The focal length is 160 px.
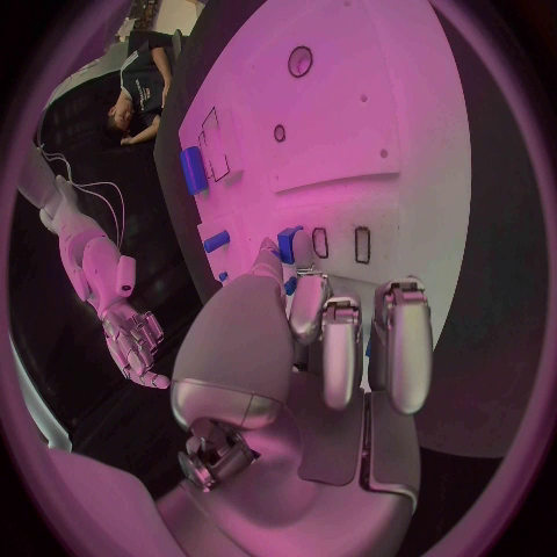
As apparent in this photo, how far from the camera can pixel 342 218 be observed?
0.366ft

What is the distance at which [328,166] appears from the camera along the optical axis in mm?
101

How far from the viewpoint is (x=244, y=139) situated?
0.144 m

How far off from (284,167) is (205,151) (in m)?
0.140

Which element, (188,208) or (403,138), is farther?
(188,208)

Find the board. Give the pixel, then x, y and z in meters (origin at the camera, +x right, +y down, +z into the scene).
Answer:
(348, 116), at (0.043, -0.085, 0.076)

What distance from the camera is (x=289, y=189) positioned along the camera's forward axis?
0.140 meters

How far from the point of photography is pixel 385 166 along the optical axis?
76mm

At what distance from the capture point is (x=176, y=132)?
24.6cm

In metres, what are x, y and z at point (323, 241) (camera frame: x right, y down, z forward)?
(0.035, -0.026, 0.132)

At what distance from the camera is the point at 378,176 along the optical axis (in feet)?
0.285

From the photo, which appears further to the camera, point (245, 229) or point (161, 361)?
point (161, 361)

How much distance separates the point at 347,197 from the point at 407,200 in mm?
45

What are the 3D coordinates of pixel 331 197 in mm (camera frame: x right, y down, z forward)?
(40, -53, 117)

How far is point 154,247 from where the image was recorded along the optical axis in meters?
0.870

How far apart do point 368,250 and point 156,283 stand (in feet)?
4.209

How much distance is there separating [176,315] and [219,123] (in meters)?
1.233
